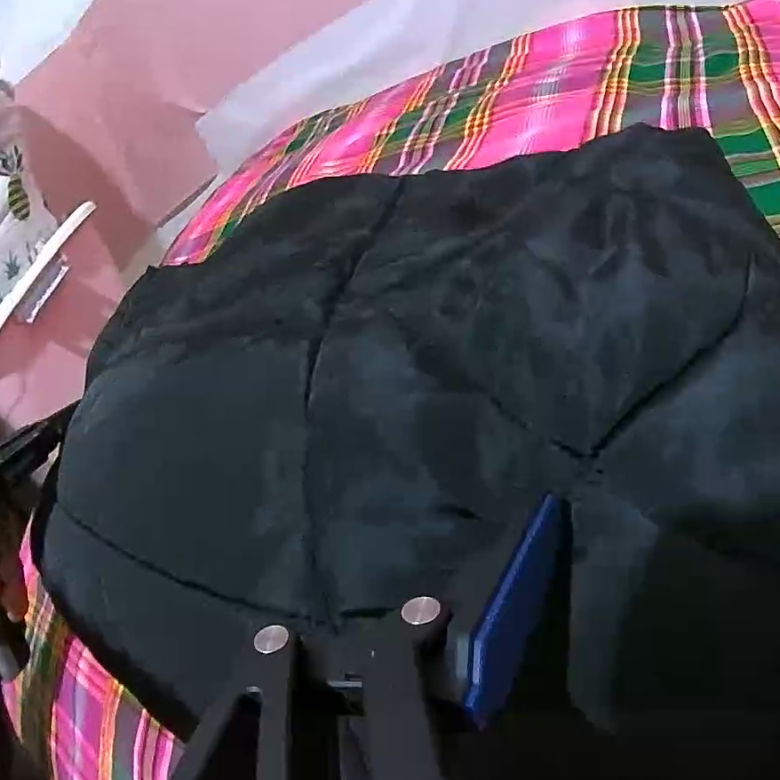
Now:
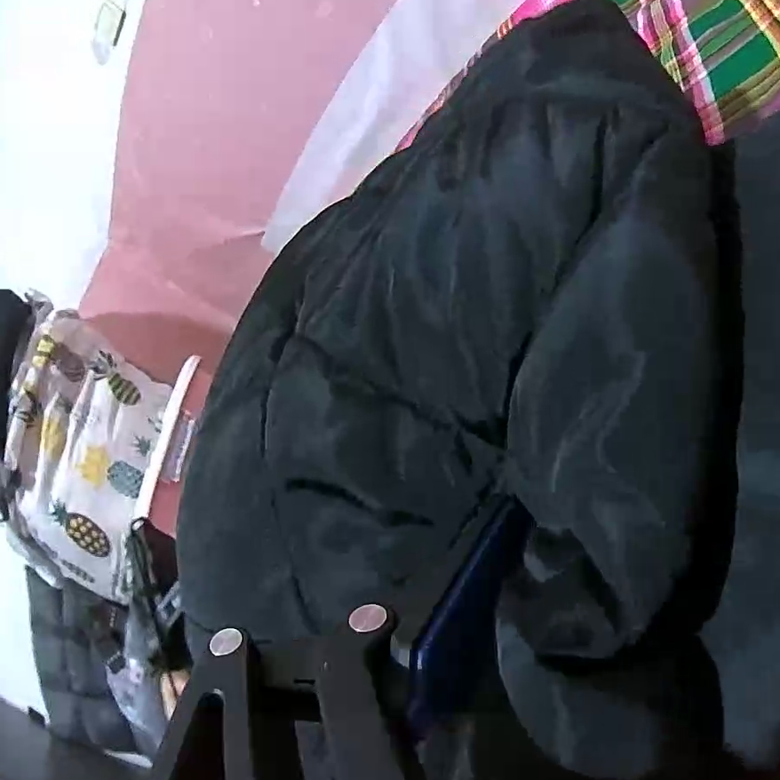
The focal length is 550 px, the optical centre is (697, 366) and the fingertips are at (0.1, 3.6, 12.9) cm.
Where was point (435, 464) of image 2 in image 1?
[511, 462]
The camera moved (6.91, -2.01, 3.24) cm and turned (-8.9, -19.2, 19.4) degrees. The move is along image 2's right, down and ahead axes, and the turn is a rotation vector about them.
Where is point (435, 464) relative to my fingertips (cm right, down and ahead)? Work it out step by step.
Match in image 1: (511, 462)
Lens distortion: significant, but it mostly cancels in the depth
Corrected for the turn = (511, 462) rotated by (8.9, 19.2, -19.4) degrees = (726, 397)
Disparity in x = 726 − 435 = 291 px
Pixels from centre = 726 − 697 = 29 px
Depth = (focal length × move right − pixels from centre × move ahead) / disparity = (550 × 6.91 − 29 × 3.24) / 291 = (3800.5 − 93.96) / 291 = 3706.54 / 291 = 12.7 cm
Right of the camera ≈ -6.6 cm
Down from the camera ≈ 2.5 cm
From the fingertips = (right, down, depth) − fingertips = (-6.6, 2.5, 12.7) − (0.1, 3.6, 12.9) = (-6.7, -1.1, -0.2) cm
Between the fingers? no
